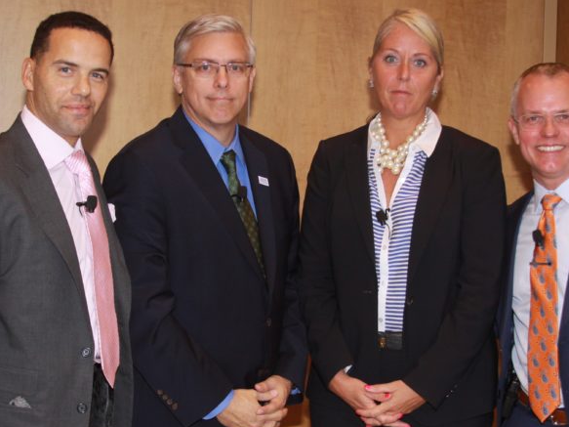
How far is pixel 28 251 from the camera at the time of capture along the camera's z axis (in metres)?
2.09

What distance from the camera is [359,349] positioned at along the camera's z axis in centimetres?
265

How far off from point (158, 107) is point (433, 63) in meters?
1.35

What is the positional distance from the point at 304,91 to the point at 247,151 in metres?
1.19

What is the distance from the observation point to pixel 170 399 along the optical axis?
2.39m

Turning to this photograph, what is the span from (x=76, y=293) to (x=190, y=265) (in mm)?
395

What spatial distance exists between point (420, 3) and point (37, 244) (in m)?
2.47

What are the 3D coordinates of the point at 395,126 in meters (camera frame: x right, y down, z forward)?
(0.36, -0.28, 2.79)

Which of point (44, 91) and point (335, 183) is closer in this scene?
point (44, 91)

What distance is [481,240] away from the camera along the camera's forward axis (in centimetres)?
261

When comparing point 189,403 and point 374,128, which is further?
point 374,128

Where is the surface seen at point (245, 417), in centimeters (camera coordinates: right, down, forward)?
(-11, 59, 244)

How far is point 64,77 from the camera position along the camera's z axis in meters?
2.30

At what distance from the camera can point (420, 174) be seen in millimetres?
2699

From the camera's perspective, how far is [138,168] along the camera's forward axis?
8.14 ft

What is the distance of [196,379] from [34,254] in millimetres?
592

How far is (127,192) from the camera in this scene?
97.3 inches

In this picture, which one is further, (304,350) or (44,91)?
(304,350)

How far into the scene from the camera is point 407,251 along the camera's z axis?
8.62 feet

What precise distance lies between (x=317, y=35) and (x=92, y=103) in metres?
1.73

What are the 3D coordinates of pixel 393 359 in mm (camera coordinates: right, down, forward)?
(337, 449, 2606)
